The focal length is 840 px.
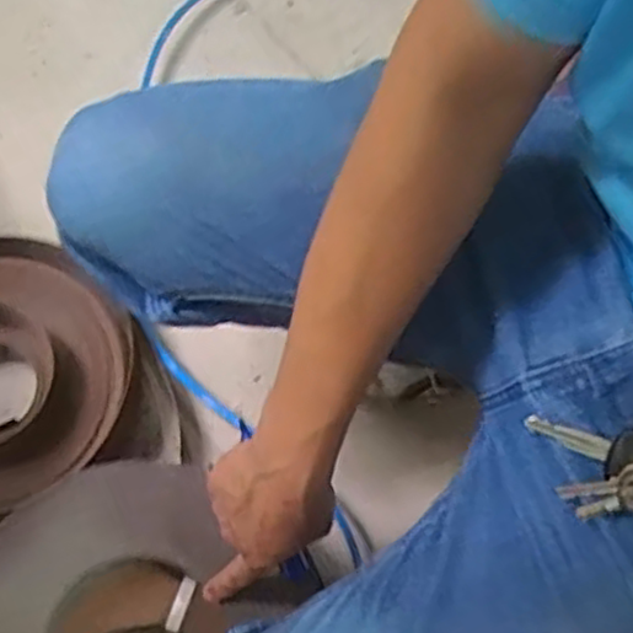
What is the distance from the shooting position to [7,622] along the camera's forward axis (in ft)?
2.036

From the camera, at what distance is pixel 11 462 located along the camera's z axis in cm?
72.2

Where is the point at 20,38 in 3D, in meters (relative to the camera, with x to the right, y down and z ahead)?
(-0.338, -0.314, 0.949)

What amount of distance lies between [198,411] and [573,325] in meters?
0.398

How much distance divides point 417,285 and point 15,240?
0.491 metres

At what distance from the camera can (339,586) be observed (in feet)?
1.638

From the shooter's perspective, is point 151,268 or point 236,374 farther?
point 236,374

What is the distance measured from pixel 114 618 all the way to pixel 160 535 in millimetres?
89

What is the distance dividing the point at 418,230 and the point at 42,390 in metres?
0.432

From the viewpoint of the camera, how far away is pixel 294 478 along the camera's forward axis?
0.530 m

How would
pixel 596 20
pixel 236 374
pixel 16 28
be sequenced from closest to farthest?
1. pixel 596 20
2. pixel 236 374
3. pixel 16 28

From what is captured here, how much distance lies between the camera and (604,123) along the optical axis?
395 millimetres

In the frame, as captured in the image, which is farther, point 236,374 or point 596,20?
point 236,374

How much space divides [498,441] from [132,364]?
373mm

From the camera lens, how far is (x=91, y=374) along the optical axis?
2.464 ft

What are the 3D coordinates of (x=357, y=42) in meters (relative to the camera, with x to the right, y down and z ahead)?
(0.041, -0.320, 1.048)

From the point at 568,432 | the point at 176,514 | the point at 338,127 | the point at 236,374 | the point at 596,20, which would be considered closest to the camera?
the point at 596,20

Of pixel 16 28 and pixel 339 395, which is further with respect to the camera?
pixel 16 28

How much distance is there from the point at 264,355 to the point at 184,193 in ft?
1.138

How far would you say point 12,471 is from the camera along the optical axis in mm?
721

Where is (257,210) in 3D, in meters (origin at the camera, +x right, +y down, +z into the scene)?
(-0.038, -0.063, 0.523)

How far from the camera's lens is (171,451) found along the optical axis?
2.619ft

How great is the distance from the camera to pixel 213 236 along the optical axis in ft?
1.713
